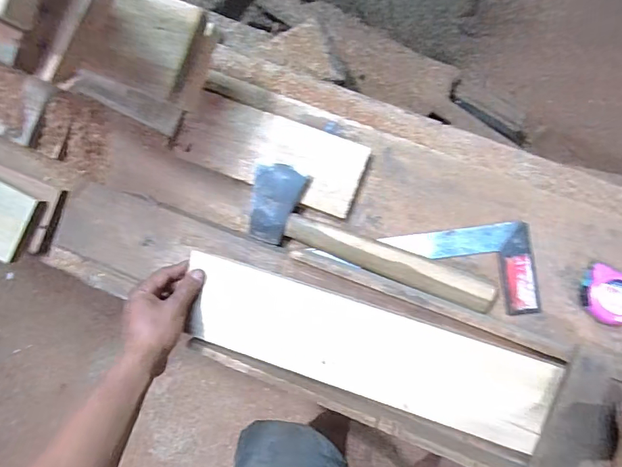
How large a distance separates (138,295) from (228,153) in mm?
240

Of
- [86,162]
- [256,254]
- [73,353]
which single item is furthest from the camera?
[73,353]

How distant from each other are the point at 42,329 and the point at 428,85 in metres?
1.362

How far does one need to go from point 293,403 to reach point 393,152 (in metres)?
0.850

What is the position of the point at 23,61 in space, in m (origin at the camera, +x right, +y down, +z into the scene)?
(-0.225, -0.135, 0.340)

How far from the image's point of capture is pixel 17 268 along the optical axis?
1.410 meters

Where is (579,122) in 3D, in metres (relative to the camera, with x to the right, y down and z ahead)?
(0.896, -0.371, 1.449)

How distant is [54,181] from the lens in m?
0.697

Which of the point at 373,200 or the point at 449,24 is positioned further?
the point at 449,24

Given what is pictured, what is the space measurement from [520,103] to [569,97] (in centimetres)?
15.7

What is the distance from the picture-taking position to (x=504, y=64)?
1466 mm

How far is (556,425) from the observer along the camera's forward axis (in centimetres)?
48.3

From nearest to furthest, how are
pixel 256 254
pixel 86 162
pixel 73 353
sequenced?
pixel 256 254 < pixel 86 162 < pixel 73 353

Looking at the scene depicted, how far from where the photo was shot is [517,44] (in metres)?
1.450

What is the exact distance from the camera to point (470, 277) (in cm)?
58.3

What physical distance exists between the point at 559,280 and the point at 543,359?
141mm

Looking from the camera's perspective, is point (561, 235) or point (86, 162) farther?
point (86, 162)

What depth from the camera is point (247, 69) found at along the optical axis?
0.675 meters

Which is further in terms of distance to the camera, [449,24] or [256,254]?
[449,24]

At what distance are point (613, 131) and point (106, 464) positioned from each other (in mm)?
1671

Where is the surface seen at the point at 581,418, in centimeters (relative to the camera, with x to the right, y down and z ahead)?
(29.8, 20.4, 48.0)

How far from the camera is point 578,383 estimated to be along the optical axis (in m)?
0.476

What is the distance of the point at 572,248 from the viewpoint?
587mm
